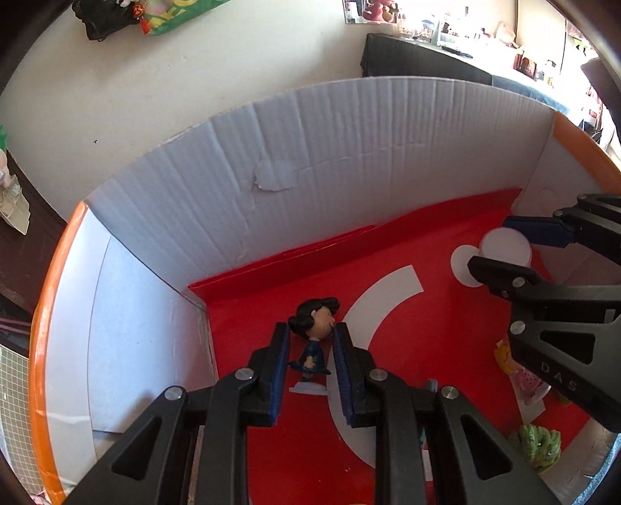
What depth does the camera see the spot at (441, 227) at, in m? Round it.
0.15
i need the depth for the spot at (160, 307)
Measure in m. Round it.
0.10
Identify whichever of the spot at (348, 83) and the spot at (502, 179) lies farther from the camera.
spot at (502, 179)
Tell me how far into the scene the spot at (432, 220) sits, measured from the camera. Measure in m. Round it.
0.14
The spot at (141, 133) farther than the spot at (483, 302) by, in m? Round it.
0.60
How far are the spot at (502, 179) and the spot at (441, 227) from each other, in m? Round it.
0.06
